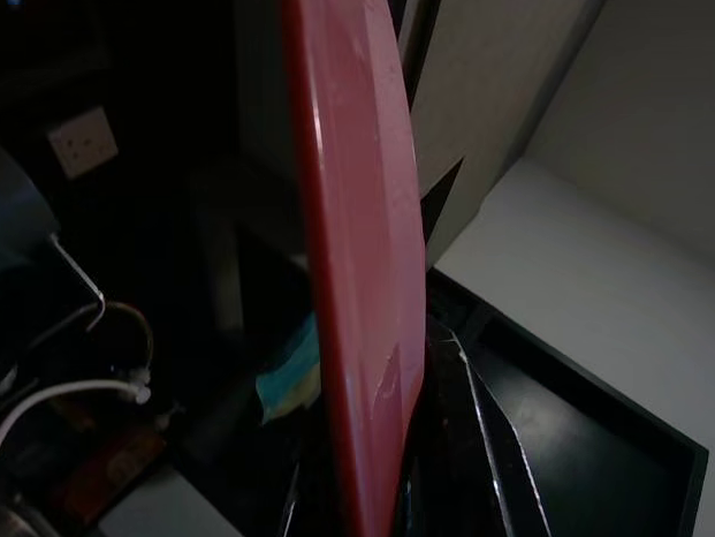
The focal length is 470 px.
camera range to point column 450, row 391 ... 7 cm
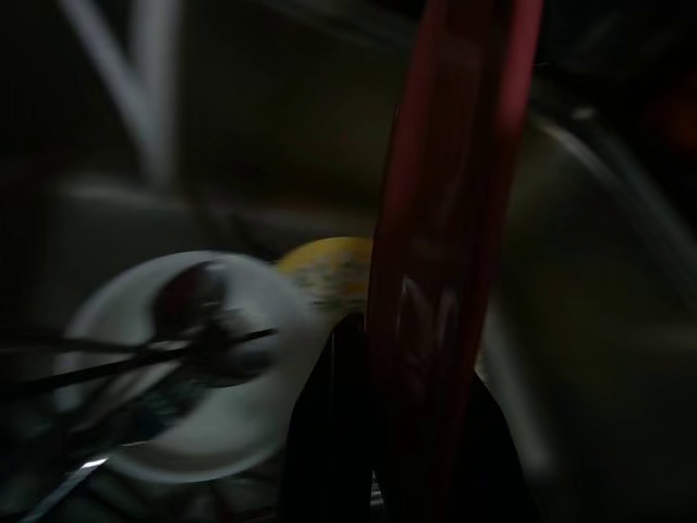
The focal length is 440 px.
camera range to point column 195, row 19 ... 25 cm
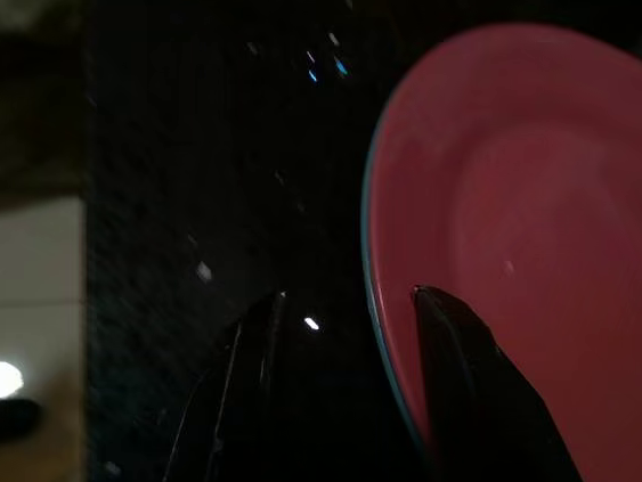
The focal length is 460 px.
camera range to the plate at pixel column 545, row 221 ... 16 cm
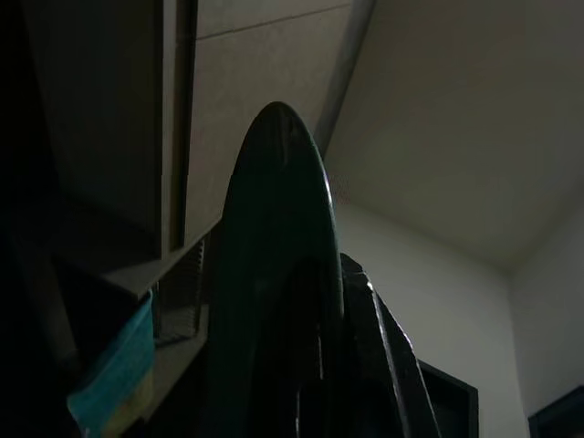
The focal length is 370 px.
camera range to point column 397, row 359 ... 7 cm
